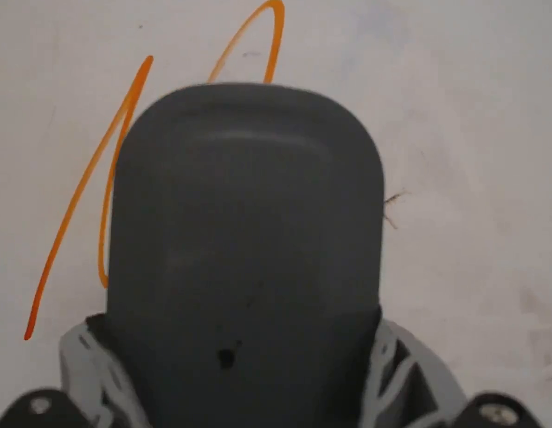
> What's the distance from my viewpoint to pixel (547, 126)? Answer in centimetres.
Roughly 14.7 centimetres.
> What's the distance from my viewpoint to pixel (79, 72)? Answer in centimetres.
Roughly 14.6 centimetres.
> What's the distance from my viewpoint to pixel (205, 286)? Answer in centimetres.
Roughly 9.1 centimetres.
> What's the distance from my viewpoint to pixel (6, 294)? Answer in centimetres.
Roughly 15.5 centimetres.
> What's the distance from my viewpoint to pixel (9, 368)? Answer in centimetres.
Roughly 15.8 centimetres.
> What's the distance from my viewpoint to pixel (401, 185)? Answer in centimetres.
Roughly 15.0 centimetres.
